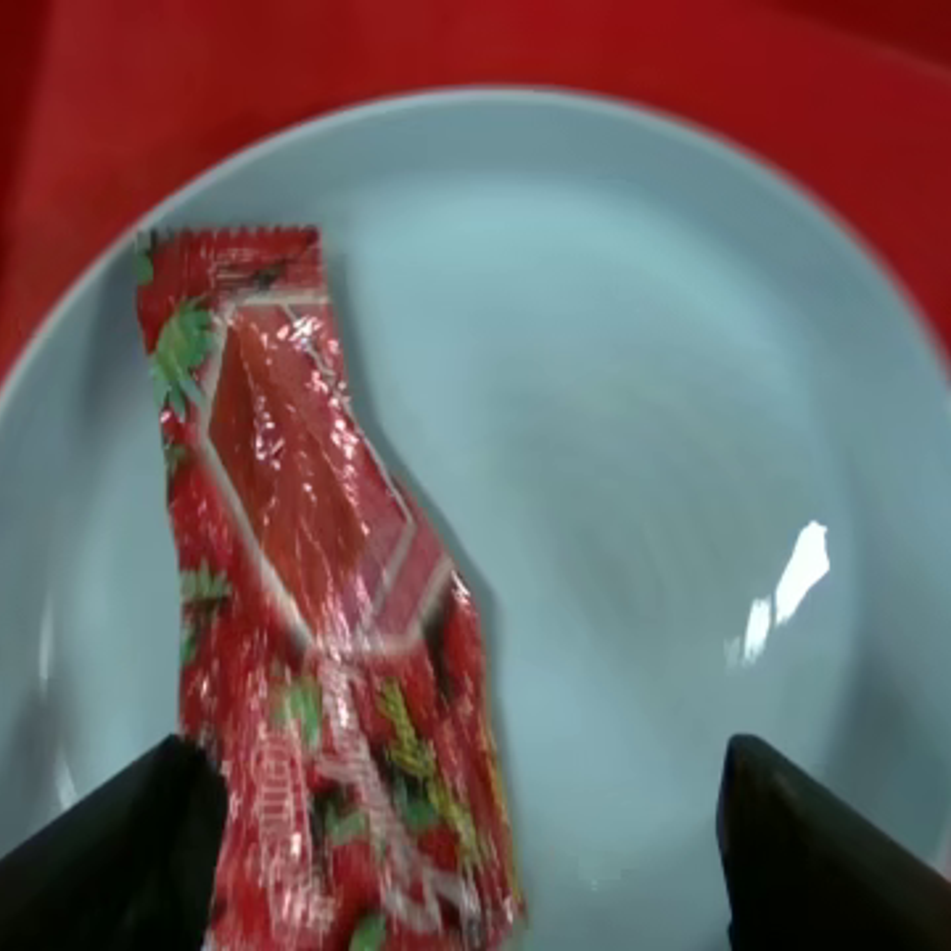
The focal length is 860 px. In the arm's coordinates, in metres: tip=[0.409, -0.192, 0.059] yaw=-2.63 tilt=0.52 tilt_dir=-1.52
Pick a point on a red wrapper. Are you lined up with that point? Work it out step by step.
Red wrapper: at (331, 709)
Spot straight below the gripper: (397, 686)
Error right in the picture ≈ -0.010 m
Error up in the picture ≈ -0.004 m
Picture right, in the arm's axes = (cos(yaw), sin(yaw)) = (cos(-2.63), sin(-2.63)) = (-0.872, -0.490)
Picture up, in the arm's axes = (-sin(yaw), cos(yaw)) = (0.490, -0.872)
Move = error right × picture right + error up × picture up = -0.010 × (-0.872, -0.490) + (-0.004) × (0.490, -0.872) = (0.007, 0.008) m
New position = tip + move = (0.409, -0.192) + (0.007, 0.008) = (0.416, -0.184) m
Length of the move = √(0.007² + 0.008²) = 0.011 m
Lined up (within 0.02 m)? 0.011 < 0.02, so yes
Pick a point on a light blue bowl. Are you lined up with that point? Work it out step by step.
Light blue bowl: at (656, 397)
Spot straight below the gripper: (397, 686)
Error right in the picture ≈ 0.053 m
Error up in the picture ≈ 0.050 m
Picture right, in the arm's axes = (cos(yaw), sin(yaw)) = (cos(-2.63), sin(-2.63)) = (-0.872, -0.490)
Picture up, in the arm's axes = (-sin(yaw), cos(yaw)) = (0.490, -0.872)
Move = error right × picture right + error up × picture up = 0.053 × (-0.872, -0.490) + 0.050 × (0.490, -0.872) = (-0.022, -0.070) m
New position = tip + move = (0.409, -0.192) + (-0.022, -0.070) = (0.387, -0.262) m
Length of the move = √((-0.022)² + (-0.070)²) = 0.073 m
Lined up (within 0.02 m)? 0.073 ≥ 0.02, so no
